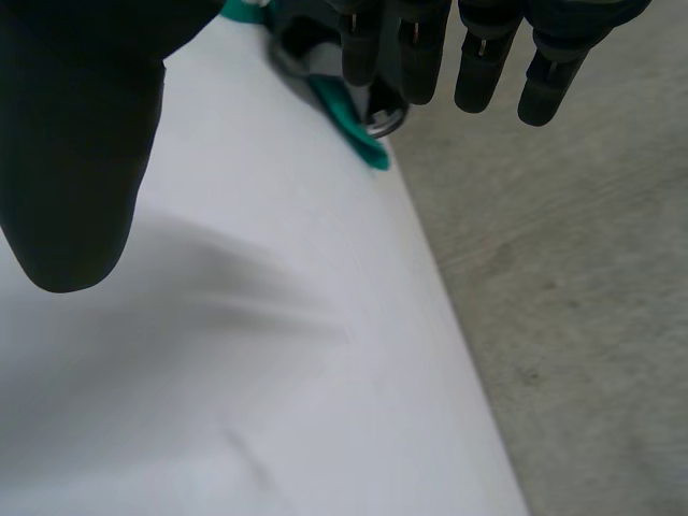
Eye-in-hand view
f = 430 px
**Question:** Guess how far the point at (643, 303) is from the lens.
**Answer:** 22.0 inches

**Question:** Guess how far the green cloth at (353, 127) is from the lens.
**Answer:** 21.6 inches

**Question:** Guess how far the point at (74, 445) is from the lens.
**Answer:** 6.0 inches

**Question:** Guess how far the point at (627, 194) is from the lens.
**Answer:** 23.5 inches

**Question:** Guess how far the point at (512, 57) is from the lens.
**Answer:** 29.2 inches

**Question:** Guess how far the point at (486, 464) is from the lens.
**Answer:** 20.0 inches

